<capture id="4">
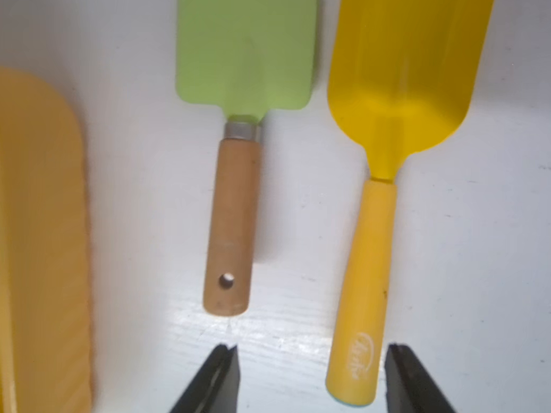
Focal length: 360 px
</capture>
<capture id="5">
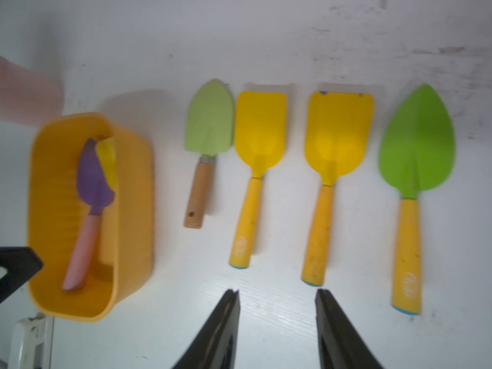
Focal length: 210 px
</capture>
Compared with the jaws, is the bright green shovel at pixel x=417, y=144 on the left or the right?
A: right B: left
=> A
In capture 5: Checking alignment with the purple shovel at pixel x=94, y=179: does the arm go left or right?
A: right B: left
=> B
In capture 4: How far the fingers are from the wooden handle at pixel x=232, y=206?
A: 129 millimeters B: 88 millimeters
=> B
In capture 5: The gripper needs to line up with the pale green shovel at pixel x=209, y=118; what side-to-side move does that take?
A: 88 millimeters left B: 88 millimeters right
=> A
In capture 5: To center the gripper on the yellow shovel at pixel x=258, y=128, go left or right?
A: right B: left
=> B
